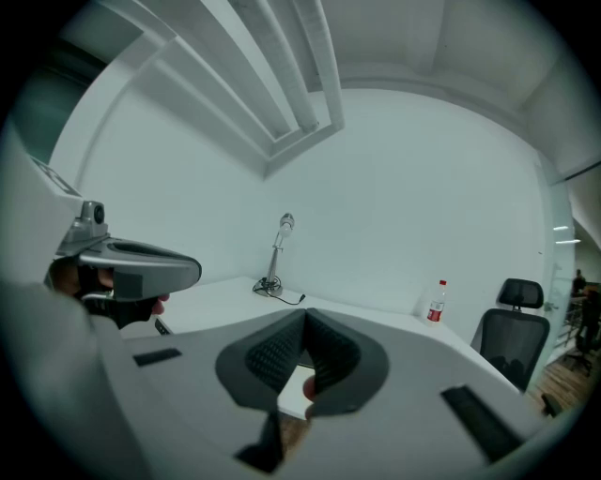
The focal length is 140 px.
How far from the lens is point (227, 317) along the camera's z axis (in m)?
0.418

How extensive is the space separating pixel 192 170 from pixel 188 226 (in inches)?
10.19

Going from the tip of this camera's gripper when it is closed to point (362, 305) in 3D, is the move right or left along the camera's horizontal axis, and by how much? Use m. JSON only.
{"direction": "right", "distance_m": 0.323}

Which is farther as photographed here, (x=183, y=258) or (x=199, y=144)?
(x=199, y=144)

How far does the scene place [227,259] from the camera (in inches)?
30.69

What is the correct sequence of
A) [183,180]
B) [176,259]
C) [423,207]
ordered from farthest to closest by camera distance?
1. [423,207]
2. [183,180]
3. [176,259]

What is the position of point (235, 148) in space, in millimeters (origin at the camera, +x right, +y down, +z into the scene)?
(-397, -526, 700)

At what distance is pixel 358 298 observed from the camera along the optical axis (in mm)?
702

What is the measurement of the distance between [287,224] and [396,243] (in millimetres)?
568

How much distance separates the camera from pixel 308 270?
0.807 meters

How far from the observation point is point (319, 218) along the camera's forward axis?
2.675ft

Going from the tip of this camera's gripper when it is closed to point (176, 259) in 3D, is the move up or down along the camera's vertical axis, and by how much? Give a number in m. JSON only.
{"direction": "up", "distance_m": 0.036}

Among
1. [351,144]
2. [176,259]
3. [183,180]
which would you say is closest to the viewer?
[176,259]

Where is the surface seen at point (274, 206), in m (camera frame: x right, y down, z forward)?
(-0.191, -0.213, 0.925)

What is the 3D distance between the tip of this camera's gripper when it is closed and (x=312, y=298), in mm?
691

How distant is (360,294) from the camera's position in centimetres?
70.1

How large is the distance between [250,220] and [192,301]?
0.610 m

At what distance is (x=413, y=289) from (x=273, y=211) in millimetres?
948

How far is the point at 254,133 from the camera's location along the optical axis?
0.802 meters

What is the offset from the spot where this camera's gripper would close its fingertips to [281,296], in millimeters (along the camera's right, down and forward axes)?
(-107, 248, 590)

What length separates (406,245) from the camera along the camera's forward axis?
0.648 meters

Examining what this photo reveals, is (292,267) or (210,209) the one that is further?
(292,267)

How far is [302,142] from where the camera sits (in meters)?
0.910

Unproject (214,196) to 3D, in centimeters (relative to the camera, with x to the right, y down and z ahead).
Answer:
(-45.7, -21.8, 64.7)

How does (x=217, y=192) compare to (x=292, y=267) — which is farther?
(x=292, y=267)

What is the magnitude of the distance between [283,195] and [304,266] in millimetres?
483

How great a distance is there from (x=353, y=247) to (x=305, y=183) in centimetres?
49.1
